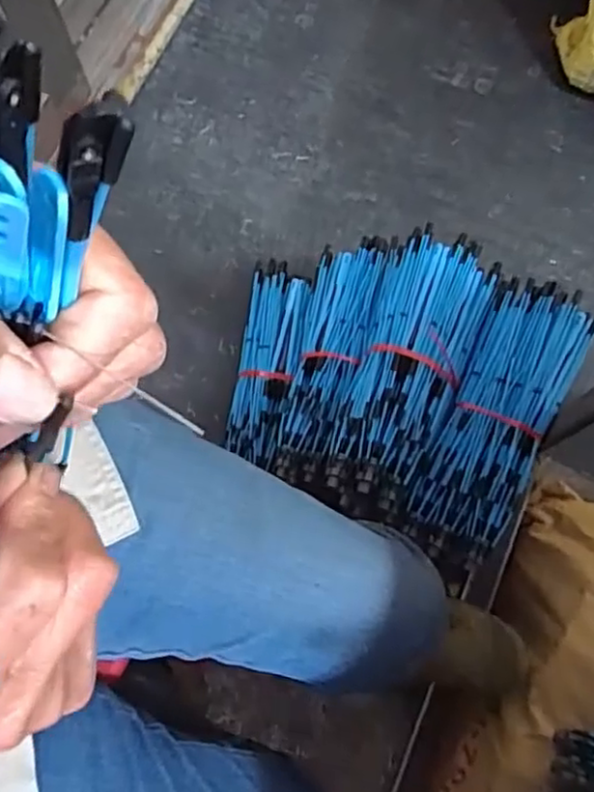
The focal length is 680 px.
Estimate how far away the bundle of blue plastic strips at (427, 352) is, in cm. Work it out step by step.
Edge pixels: (462, 236), (382, 475)
Real size ≈ 28.9 cm
Size in pixels = √((462 - 382)² + (475 - 236)²) = 252 px
Depth = focal length × real size / size in pixels = 680 × 28.9 / 252 = 78.0 cm
